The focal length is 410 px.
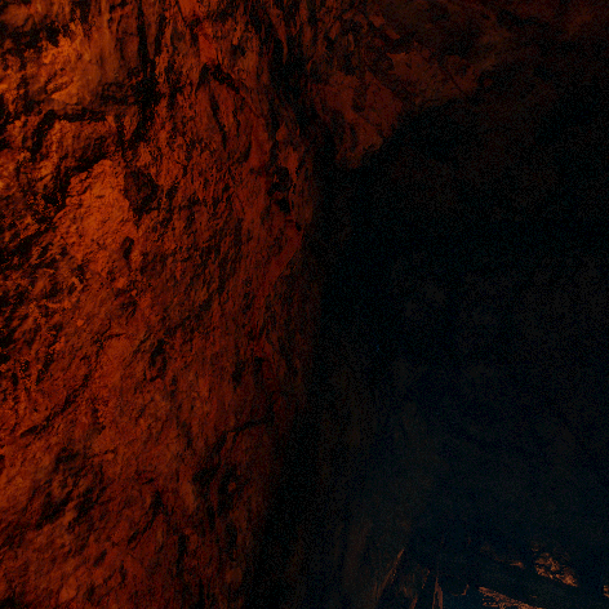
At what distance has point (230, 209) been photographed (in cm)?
221

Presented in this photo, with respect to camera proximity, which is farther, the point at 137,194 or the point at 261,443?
the point at 261,443

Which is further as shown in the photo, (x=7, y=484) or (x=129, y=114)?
(x=129, y=114)

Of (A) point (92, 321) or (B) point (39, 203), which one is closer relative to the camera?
(B) point (39, 203)

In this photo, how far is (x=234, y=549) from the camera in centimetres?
202

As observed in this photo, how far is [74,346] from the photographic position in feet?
5.08

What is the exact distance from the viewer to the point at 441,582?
20.3 ft

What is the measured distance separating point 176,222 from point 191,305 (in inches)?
16.1

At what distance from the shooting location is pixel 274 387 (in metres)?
2.51

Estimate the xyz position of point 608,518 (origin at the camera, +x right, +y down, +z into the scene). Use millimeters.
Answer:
(3753, 2636, 5768)

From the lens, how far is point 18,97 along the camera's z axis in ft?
4.28

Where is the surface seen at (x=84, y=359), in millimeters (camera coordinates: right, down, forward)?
(-881, 215, 1588)

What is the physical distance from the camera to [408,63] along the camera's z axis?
10.3 feet

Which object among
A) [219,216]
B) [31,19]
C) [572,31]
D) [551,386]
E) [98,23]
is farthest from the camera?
[551,386]

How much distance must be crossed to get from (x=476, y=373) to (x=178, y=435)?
4.33m

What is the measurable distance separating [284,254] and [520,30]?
2228mm

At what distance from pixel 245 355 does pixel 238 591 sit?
42.9 inches

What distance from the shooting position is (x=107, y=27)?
154cm

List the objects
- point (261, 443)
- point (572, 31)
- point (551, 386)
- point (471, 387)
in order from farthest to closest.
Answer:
point (471, 387) → point (551, 386) → point (572, 31) → point (261, 443)

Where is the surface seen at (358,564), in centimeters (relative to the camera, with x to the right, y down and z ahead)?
(58, 296, 506)

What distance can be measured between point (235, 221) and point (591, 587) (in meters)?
7.23

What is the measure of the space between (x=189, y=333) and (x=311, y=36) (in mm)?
2223

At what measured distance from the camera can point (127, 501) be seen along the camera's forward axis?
163 cm
